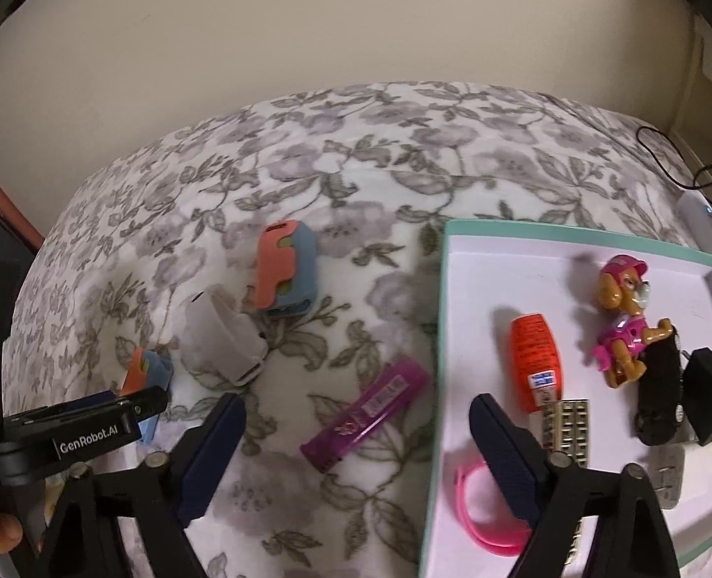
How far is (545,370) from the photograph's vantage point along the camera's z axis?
0.13 m

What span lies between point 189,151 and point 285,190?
0.817 feet

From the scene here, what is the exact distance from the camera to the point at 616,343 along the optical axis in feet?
0.41

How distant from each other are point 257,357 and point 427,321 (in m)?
0.10

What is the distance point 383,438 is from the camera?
0.15m

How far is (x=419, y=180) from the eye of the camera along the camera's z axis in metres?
0.24

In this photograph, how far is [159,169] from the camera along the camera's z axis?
380mm

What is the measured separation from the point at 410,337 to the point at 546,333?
0.08 meters

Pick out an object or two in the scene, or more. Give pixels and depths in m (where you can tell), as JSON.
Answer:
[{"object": "orange tube", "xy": [535, 360], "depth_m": 0.134}, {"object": "blister pack", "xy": [568, 429], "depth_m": 0.099}, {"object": "purple bar", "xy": [366, 414], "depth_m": 0.149}, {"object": "pink band", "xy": [486, 519]}]

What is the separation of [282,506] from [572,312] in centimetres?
21.3

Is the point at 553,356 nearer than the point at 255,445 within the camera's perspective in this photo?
Yes

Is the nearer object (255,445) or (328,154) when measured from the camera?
(255,445)

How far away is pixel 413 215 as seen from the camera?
222 millimetres

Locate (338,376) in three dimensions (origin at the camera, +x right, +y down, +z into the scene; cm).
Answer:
(-1.0, 5.1, 17.3)

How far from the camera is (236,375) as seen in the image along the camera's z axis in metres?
0.17

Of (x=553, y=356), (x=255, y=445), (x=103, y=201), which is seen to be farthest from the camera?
(x=103, y=201)

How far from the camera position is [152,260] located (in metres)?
0.26

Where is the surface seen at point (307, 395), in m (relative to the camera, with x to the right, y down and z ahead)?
(-0.028, 0.062, 0.171)
